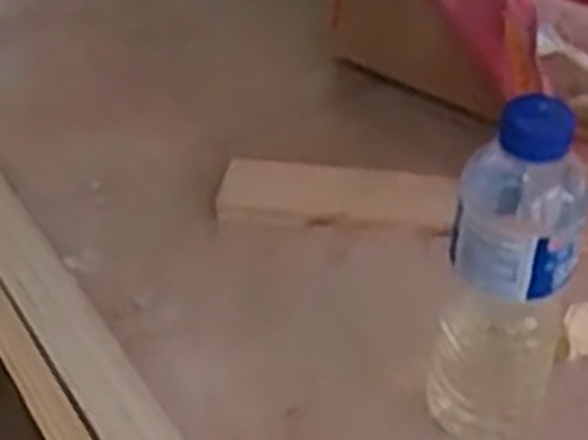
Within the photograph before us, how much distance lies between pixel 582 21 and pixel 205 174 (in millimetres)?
260

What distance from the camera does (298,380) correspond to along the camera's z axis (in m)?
0.640

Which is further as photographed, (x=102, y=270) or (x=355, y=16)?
(x=355, y=16)

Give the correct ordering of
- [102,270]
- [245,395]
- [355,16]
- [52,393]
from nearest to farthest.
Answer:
1. [52,393]
2. [245,395]
3. [102,270]
4. [355,16]

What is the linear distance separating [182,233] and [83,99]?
0.543ft

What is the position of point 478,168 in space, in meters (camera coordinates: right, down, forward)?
(0.085, -0.024, 0.525)

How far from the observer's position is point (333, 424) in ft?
2.011

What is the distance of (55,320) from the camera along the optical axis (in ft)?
2.001

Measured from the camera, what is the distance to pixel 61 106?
0.821m

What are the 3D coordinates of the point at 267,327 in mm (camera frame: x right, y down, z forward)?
(-16, 64, 672)

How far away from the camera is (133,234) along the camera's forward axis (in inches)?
28.56

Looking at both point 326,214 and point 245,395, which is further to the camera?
point 326,214

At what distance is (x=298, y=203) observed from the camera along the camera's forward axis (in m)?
0.728

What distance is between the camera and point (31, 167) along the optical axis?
76.8cm

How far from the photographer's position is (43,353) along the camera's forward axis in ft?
1.938

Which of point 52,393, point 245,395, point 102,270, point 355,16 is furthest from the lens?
point 355,16

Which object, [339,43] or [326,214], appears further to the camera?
[339,43]

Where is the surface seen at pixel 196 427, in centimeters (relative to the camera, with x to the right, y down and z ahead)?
(-5.2, 11.1, 60.5)

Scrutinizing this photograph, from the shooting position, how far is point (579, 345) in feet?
2.108

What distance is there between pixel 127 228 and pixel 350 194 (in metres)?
0.145

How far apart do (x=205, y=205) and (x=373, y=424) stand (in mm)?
198

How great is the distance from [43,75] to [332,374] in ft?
1.183

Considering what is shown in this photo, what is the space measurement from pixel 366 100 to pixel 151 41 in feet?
0.575
